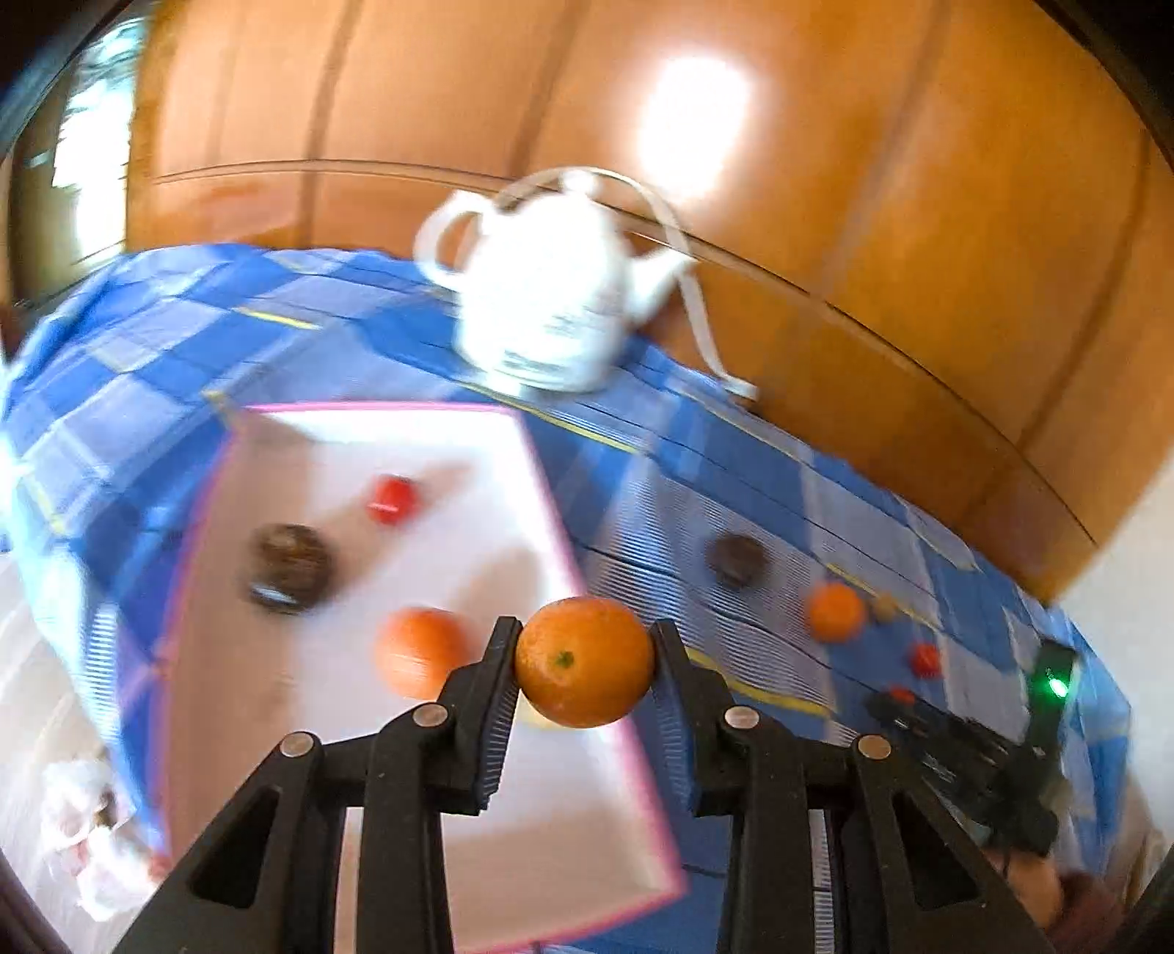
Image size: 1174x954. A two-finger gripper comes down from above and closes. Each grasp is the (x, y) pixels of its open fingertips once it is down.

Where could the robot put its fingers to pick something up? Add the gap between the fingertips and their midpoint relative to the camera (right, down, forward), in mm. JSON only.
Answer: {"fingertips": [[695, 539], [765, 596]], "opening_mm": 62, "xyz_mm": [98, 37, 290]}

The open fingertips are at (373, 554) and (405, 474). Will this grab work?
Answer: Yes

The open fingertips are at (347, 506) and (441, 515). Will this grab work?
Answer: Yes

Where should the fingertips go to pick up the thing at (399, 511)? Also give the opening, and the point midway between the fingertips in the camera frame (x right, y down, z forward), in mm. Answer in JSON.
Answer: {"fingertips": [[351, 511], [436, 511]], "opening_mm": 50, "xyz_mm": [-107, 0, 239]}

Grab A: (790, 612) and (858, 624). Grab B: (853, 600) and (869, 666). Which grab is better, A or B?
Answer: A

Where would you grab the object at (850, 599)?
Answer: [[787, 608], [864, 634]]

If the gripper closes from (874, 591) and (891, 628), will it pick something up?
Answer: Yes

